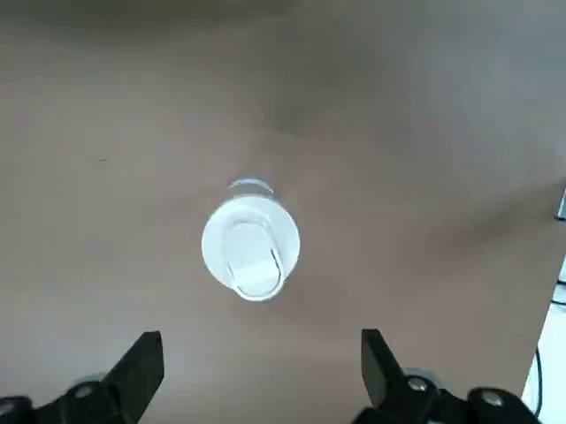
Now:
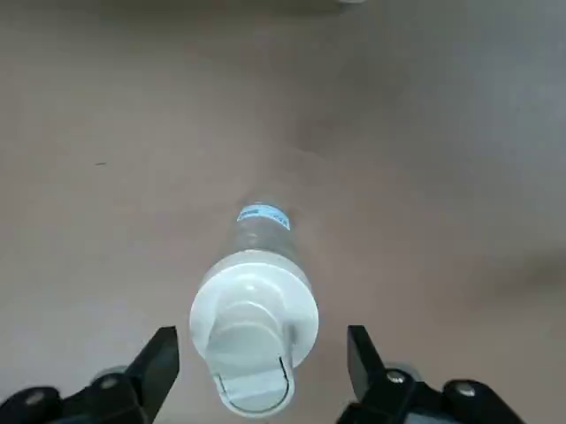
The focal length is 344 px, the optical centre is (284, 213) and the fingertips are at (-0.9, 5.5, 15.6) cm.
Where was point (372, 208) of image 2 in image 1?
[345, 177]
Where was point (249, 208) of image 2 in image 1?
[237, 184]
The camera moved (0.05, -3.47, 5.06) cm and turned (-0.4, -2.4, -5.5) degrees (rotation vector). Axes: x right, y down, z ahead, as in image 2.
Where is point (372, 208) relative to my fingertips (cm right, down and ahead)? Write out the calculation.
In image 1: (345, 177)
Lens distortion: small
Corrected for the turn = (345, 177) rotated by (0.4, 2.4, 5.5) degrees = (363, 181)
Shift in y = 181 - 208 = -27 px
Pixels from centre = 181 - 213 = -32 px
Depth = (focal length · move down - pixels from centre · move ahead) / shift = (344 · (-3.47) - (-32) · 5.06) / (-27) = (-1193.68 - (-161.92)) / (-27) = -1031.76 / (-27) = 38.2 cm
Right of the camera ≈ 9.9 cm
Down from the camera ≈ -0.6 cm
Offset = (right, down, depth) - fingertips = (9.9, -0.6, 38.2) - (-0.9, 5.5, 15.6) = (10.8, -6.1, 22.6) cm
Between the fingers? no
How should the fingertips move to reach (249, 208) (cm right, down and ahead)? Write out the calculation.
In image 1: (237, 184)
Lens distortion: small
Corrected for the turn = (237, 184) rotated by (0.4, 2.4, 5.5) degrees = (255, 178)
Shift in y = 178 - 208 = -30 px
Pixels from centre = 178 - 213 = -35 px
Depth = (focal length · move down - pixels from centre · move ahead) / shift = (344 · (-3.47) - (-35) · 5.06) / (-30) = (-1193.68 - (-177.1)) / (-30) = -1016.58 / (-30) = 33.9 cm
Right of the camera = (x - centre x) · depth / focal length = (249 - 284) · 33.9 / 344 = -3.4 cm
Down from the camera = (y - centre y) · depth / focal length = (208 - 213) · 33.9 / 344 = -0.5 cm
Offset = (right, down, depth) - fingertips = (-3.4, -0.5, 33.9) - (-0.9, 5.5, 15.6) = (-2.5, -6.0, 18.3) cm
Between the fingers? no
